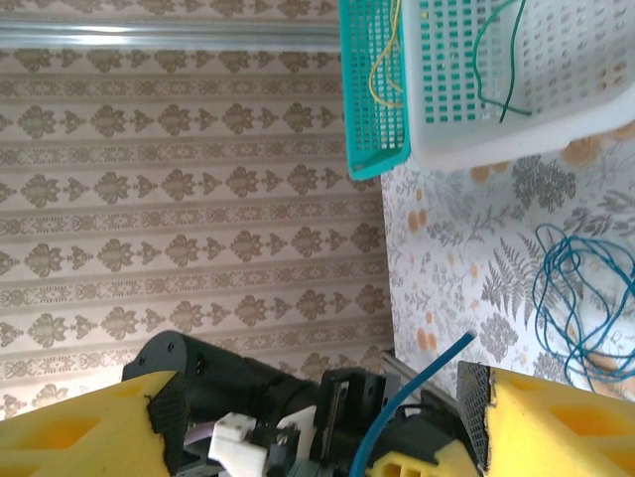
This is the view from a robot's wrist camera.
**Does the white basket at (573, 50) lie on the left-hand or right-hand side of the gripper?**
right

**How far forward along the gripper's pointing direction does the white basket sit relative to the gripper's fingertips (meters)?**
around 0.28 meters

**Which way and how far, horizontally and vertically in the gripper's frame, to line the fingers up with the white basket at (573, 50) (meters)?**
right by 0.21 meters / up by 0.08 meters

